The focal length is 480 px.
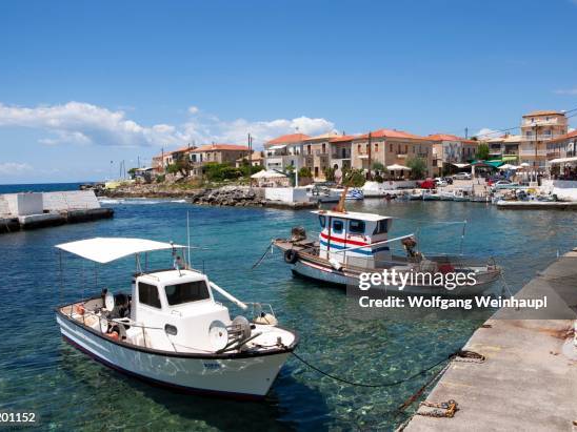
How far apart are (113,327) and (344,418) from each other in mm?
6108

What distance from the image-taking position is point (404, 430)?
720cm

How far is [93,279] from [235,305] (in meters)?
9.18

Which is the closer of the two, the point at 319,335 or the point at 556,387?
the point at 556,387

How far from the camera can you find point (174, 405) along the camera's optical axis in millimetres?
10460

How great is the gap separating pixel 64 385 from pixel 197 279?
162 inches

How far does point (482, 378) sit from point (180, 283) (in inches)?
267

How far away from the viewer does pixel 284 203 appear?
6272cm

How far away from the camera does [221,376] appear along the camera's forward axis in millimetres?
10046

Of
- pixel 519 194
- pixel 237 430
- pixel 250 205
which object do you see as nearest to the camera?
pixel 237 430

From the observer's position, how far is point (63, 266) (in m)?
26.8

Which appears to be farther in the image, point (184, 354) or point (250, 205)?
point (250, 205)

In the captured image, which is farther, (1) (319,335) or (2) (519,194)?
(2) (519,194)

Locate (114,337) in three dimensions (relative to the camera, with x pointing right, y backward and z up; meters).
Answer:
(-4.22, -11.72, -2.96)

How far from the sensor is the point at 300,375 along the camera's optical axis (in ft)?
38.9

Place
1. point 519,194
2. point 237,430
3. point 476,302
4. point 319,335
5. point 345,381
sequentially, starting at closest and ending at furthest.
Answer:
point 237,430 → point 345,381 → point 319,335 → point 476,302 → point 519,194

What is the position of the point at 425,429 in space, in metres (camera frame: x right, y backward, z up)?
(2.04, -7.18, -3.17)

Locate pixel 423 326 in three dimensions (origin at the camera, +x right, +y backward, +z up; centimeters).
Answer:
(427, -1529, -349)

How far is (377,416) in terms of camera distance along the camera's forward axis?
9.86 meters

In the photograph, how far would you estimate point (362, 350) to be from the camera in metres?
13.3

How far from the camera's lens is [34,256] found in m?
30.2

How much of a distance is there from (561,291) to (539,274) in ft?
8.07

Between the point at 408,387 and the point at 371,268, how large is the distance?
8.75 m
